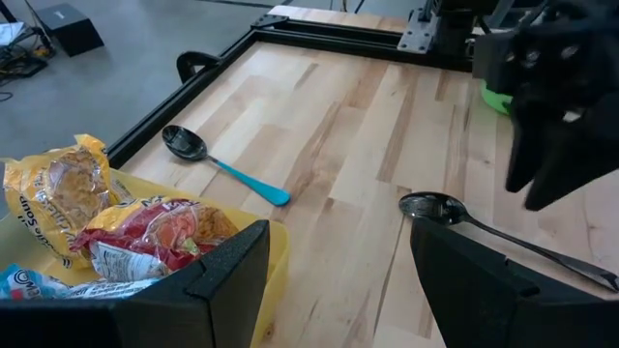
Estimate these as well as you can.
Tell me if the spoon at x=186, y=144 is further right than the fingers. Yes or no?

No.

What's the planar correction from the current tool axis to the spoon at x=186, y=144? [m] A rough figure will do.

0.18 to the left; 0.04 down

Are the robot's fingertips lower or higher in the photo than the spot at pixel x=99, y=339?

Higher.

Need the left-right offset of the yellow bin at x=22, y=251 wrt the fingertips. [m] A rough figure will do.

0.28 to the left

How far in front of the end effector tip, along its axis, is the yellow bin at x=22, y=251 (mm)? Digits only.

154

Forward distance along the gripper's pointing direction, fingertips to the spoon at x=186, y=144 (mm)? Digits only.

299

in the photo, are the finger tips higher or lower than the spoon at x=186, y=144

Lower.

